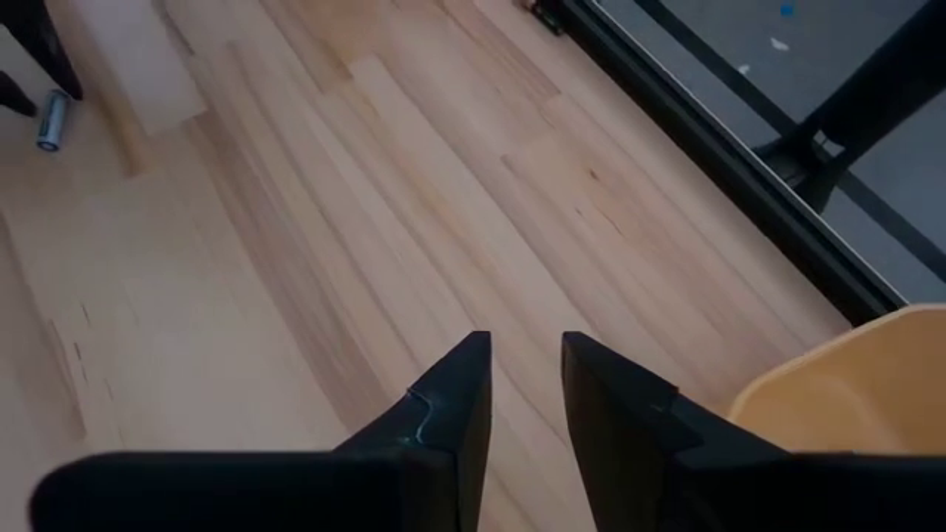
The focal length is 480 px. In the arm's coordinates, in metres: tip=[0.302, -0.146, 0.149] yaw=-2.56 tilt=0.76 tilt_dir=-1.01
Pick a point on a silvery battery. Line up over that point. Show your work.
Silvery battery: at (56, 101)
Where the gripper would land: (492, 422)
Error right in the image ≈ -0.287 m
Error up in the image ≈ 0.201 m
Image right, in the arm's axes = (cos(yaw), sin(yaw)) = (cos(-2.56), sin(-2.56)) = (-0.836, -0.549)
Image up, in the arm's axes = (-sin(yaw), cos(yaw)) = (0.549, -0.836)
Move = error right * image right + error up * image up = -0.287 * (-0.836, -0.549) + 0.201 * (0.549, -0.836) = (0.350, -0.010) m
Goal = tip + move = (0.302, -0.146) + (0.350, -0.010) = (0.652, -0.156) m
Distance to move = sqrt(0.350^2 + (-0.010)^2) = 0.350 m
Lined up to begin with (within 0.02 m)? 0.350 >= 0.02, so no
